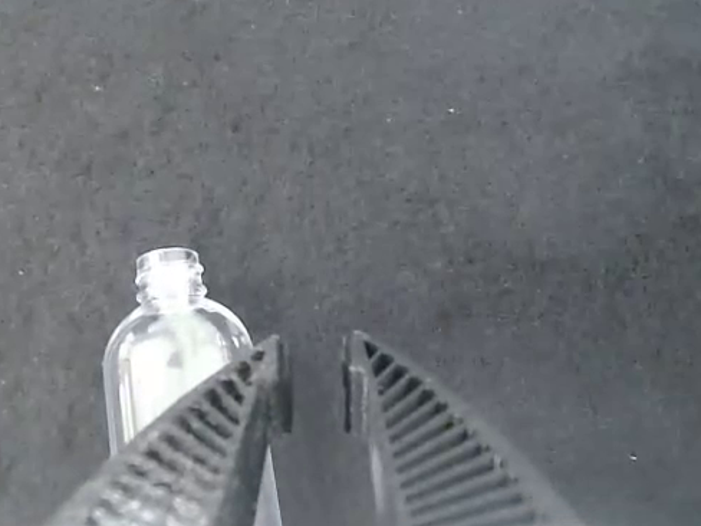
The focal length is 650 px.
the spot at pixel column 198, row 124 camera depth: 229 mm
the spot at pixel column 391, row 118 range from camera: 220 mm
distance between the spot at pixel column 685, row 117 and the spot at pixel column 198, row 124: 160 mm
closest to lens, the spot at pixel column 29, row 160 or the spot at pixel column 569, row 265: the spot at pixel column 569, row 265
